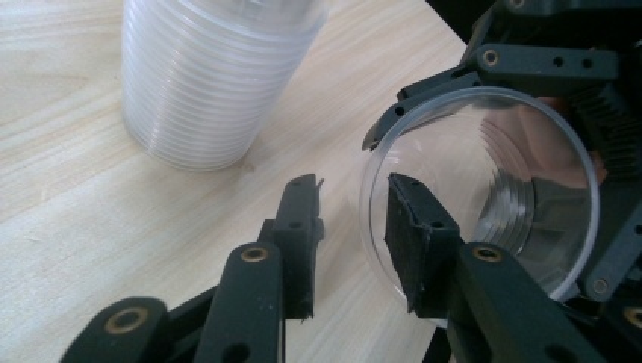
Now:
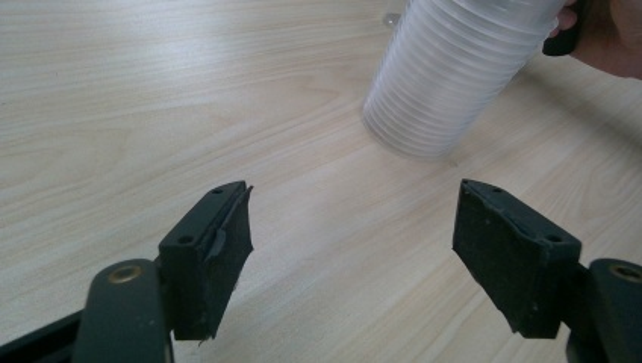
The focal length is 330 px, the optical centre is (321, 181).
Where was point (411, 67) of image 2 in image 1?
[148, 67]
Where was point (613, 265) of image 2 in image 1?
on the gripper
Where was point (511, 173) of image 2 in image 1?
[318, 169]
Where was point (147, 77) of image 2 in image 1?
out of view
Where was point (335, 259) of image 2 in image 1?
[50, 349]
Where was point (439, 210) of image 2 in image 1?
[223, 236]
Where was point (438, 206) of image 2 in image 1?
[221, 230]
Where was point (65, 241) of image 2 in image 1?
out of view
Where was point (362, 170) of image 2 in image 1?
[114, 198]
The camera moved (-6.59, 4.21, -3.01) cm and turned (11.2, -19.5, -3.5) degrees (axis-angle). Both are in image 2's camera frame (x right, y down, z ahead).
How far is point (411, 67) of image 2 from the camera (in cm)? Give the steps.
In image 1: (148, 67)
Lens distortion: small
Corrected for the turn = (148, 67) rotated by (-11.2, 19.5, 3.5) degrees = (282, 138)
Parallax in x = 282 - 411 = -129 px
Pixels from centre = 282 - 321 = -39 px
Depth = (focal length * move right - pixels from centre * move ahead) / parallax = (330 * (-6.59) - (-39) * (-3.01)) / (-129) = (-2174.7 - 117.39) / (-129) = -2292.09 / (-129) = 17.8 cm
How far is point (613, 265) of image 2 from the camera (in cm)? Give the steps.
In image 1: it moves with the camera, so can't triangulate
Estimated depth: about 6.4 cm
